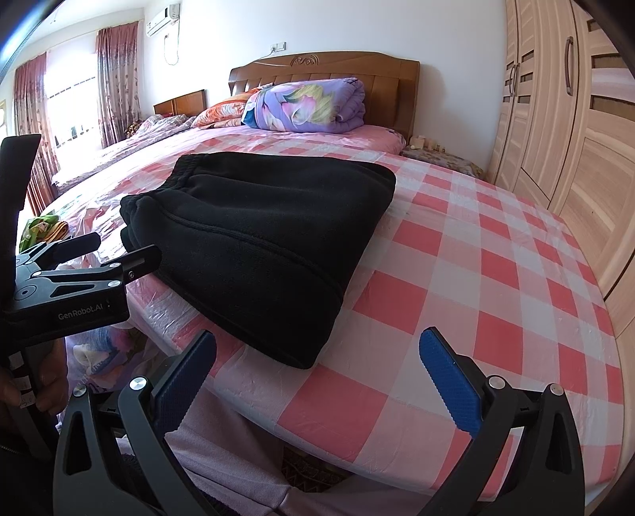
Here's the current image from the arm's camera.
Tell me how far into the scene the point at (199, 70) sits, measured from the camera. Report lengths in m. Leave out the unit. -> 2.048
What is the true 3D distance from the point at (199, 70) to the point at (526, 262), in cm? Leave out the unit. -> 348.2
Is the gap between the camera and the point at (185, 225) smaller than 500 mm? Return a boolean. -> True
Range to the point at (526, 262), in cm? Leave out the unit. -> 25.2
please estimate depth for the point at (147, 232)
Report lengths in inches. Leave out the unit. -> 7.8
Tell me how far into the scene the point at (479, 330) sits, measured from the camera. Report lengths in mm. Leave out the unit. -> 182
